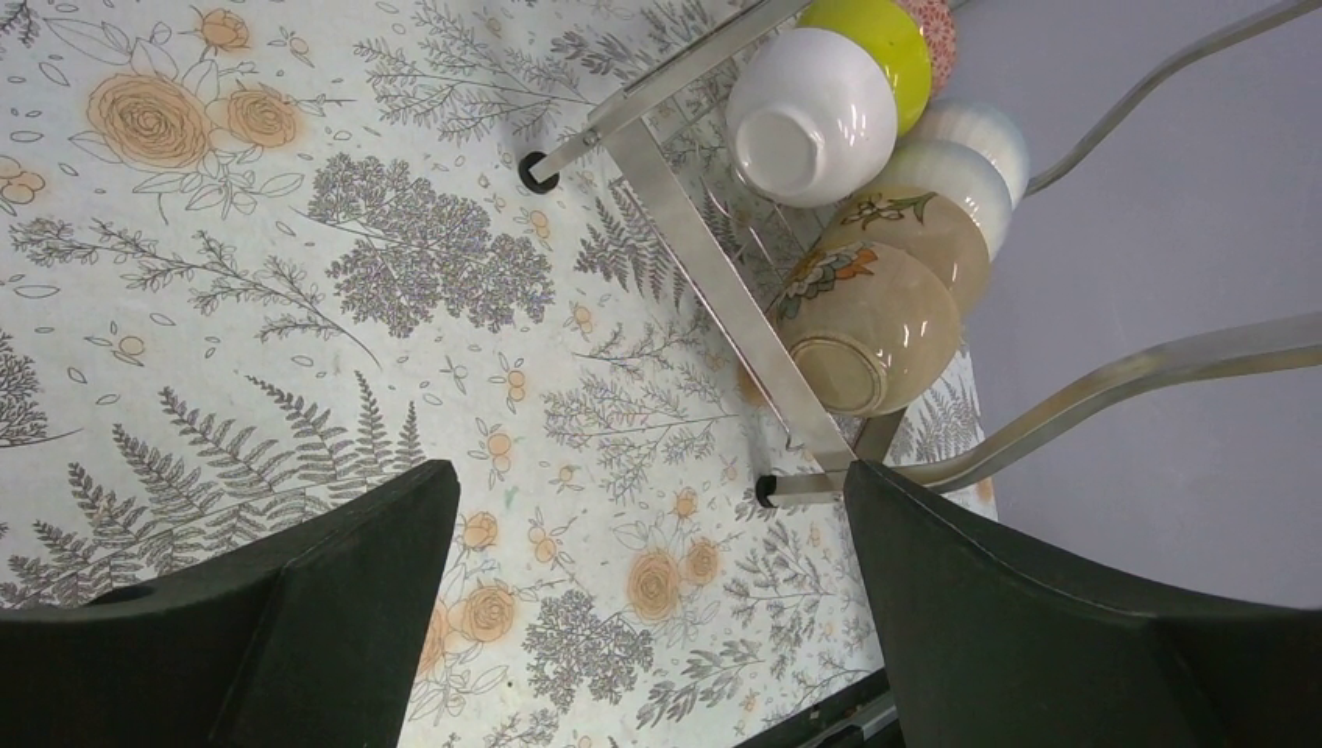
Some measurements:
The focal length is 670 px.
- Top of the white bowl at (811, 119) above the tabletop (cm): 14
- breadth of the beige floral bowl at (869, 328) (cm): 10
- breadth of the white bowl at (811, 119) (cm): 10
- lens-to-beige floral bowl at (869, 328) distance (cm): 37
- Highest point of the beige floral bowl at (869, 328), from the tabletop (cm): 14
